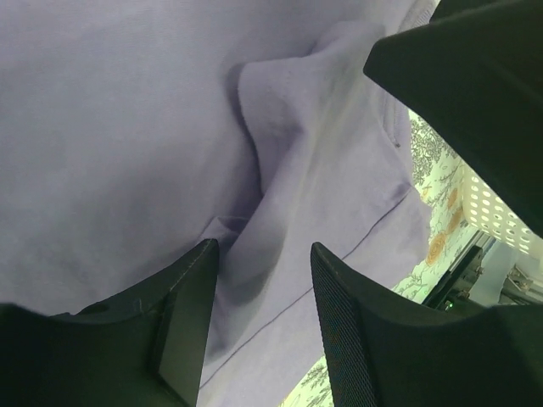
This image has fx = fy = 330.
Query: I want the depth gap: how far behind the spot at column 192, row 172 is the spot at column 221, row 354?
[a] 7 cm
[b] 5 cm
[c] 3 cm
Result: [b]
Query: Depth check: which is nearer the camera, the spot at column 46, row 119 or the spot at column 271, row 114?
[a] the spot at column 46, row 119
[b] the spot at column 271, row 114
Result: [a]
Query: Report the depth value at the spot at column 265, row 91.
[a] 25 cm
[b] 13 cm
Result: [b]
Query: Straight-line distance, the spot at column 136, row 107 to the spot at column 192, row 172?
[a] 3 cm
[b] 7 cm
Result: [a]
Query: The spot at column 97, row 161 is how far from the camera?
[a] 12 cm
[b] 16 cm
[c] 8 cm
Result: [a]
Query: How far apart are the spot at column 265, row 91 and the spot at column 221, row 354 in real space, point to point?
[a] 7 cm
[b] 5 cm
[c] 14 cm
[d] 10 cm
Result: [c]
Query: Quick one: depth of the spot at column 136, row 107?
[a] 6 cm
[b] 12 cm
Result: [b]
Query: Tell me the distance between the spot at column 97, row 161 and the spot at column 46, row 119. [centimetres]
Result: 2 cm
